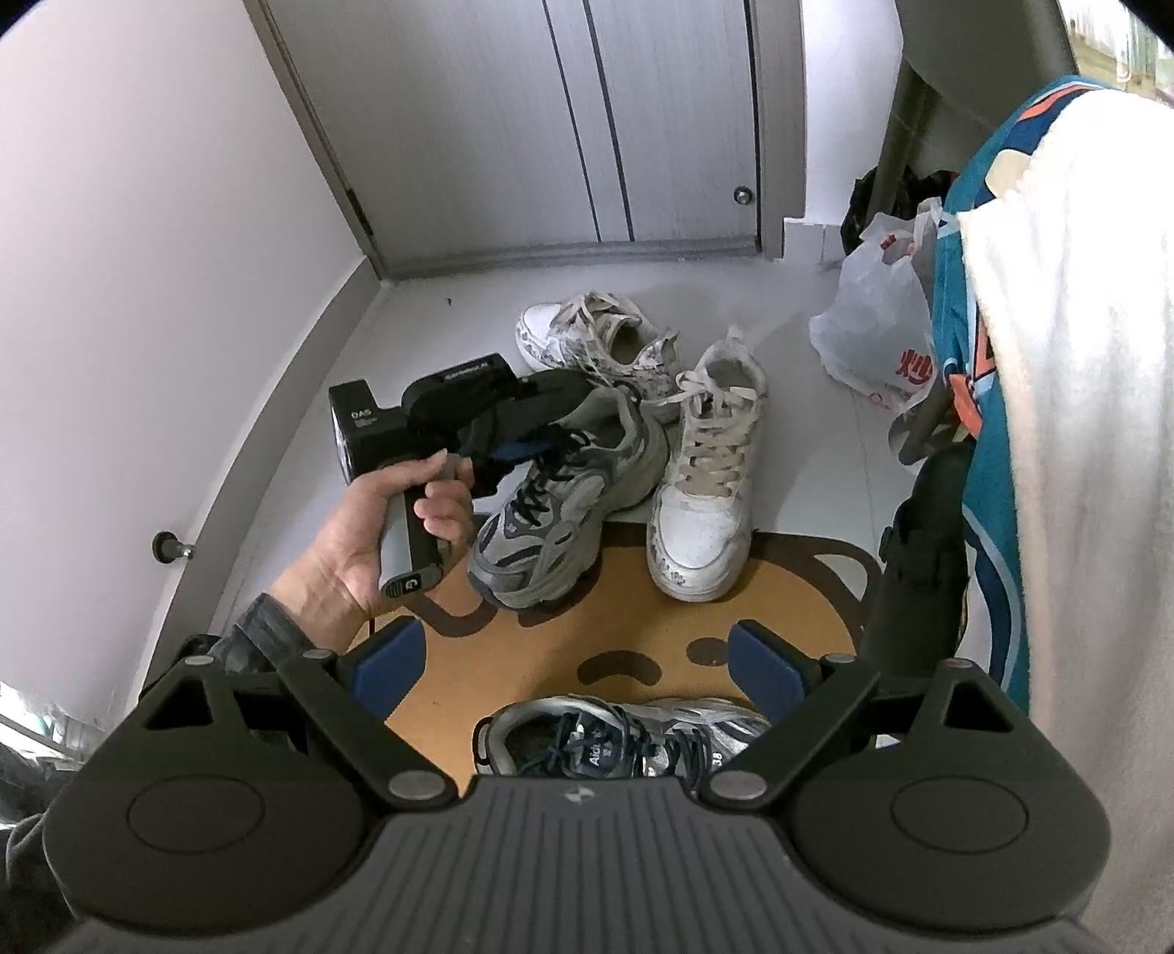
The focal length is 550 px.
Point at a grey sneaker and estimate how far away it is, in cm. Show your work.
Pixel: (605, 461)
Opposite edges: (486, 596), (640, 410)
Size in pixels = √((640 − 486)² + (596 − 410)²) = 241 px
True size ≈ 23.2 cm
Depth = focal length × true size ÷ size in pixels = 550 × 23.2 ÷ 241 = 52.9 cm
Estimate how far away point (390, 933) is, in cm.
3.3
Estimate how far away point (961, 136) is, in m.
0.490
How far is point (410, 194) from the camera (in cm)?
81.2
